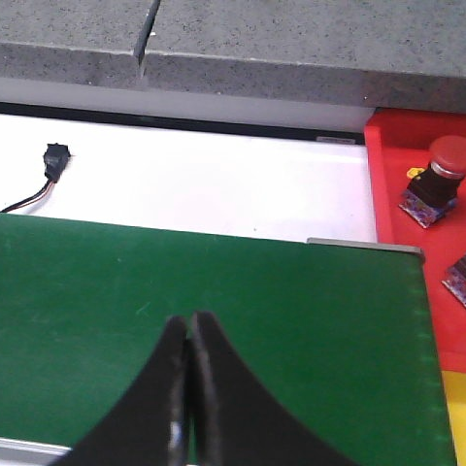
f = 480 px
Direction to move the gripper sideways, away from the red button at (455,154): left.
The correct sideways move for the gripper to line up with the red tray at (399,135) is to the right.
